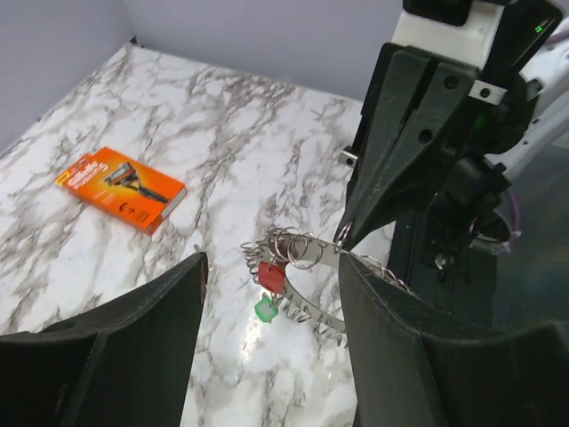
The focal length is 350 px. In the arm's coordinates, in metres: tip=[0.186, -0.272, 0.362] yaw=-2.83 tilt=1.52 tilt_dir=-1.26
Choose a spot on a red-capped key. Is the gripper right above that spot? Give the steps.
Red-capped key: at (271, 276)
Going straight down, the gripper lands at: (273, 400)
Error right in the image: about -0.001 m
Error up in the image: about 0.027 m
Image right, in the arm's axes = (cos(yaw), sin(yaw)) = (cos(-2.83), sin(-2.83)) = (-0.952, -0.307)
Image up, in the arm's axes = (-sin(yaw), cos(yaw)) = (0.307, -0.952)
Move = error right * image right + error up * image up = -0.001 * (-0.952, -0.307) + 0.027 * (0.307, -0.952) = (0.009, -0.025) m
Target = tip + move = (0.186, -0.272) + (0.009, -0.025) = (0.195, -0.297) m
Distance to move = sqrt(0.009^2 + (-0.025)^2) = 0.027 m
Lined up (within 0.02 m)? 0.027 >= 0.02, so no
